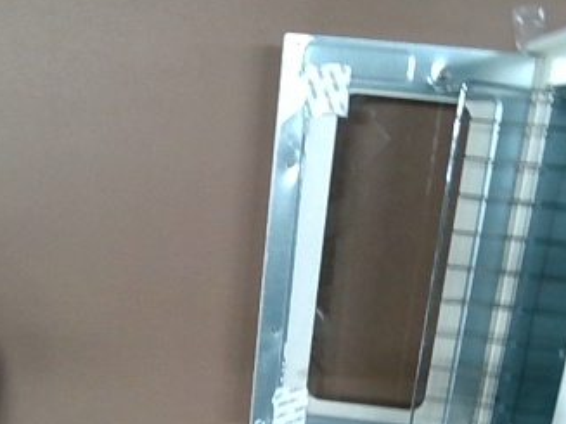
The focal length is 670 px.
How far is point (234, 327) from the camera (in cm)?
52.6
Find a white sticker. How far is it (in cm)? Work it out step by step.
Position in the image: (326, 80)
Edge pixels: (328, 64), (328, 113)
Size in pixels = 113 − 64 = 49 px
True size ≈ 3.1 cm
Depth = focal length × true size ÷ size in pixels = 670 × 3.1 ÷ 49 = 42.4 cm
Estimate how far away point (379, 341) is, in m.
0.53
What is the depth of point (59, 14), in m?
0.47
